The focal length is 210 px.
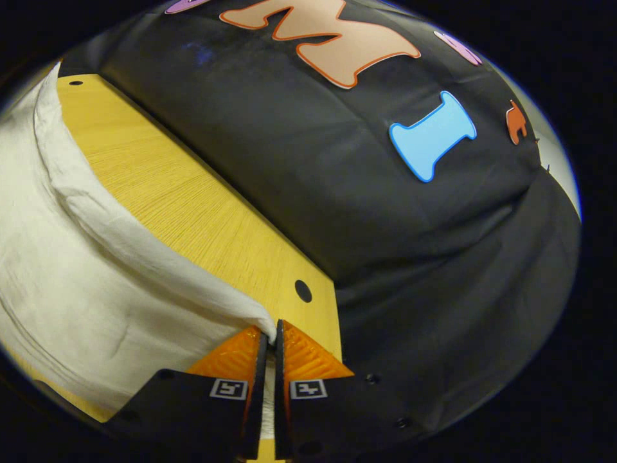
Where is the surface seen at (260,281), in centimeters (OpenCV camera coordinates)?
(-7.4, 9.1, 31.1)

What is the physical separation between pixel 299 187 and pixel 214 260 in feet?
0.739

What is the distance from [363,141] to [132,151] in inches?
15.61

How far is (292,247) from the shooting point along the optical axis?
0.493m

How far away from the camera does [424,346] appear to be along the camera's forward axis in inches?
20.34

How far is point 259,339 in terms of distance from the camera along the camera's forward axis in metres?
0.105

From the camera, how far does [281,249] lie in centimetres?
44.2

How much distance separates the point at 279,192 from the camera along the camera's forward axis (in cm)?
39.6

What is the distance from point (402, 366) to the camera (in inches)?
19.73

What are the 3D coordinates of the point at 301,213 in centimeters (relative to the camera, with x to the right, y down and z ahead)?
(-1.5, -4.4, 42.9)

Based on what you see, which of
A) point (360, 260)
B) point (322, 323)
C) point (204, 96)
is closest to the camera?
point (204, 96)

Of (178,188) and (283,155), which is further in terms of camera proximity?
(283,155)

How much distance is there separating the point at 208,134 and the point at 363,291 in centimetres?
65.3

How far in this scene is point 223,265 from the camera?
263mm

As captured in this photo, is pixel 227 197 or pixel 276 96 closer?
pixel 276 96

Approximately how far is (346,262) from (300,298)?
203 millimetres

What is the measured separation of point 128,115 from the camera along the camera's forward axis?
22.4 cm

